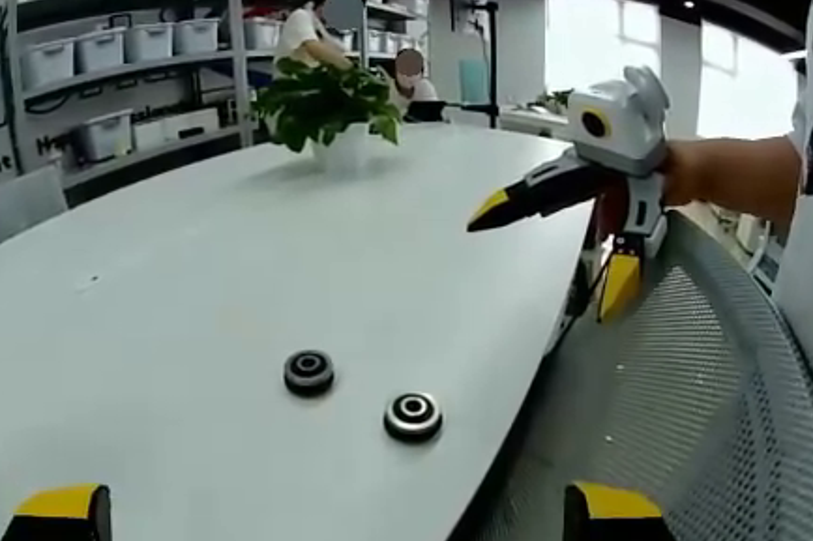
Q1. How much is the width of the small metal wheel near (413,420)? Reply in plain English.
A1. The width of the small metal wheel near (413,420) is 0.043 m.

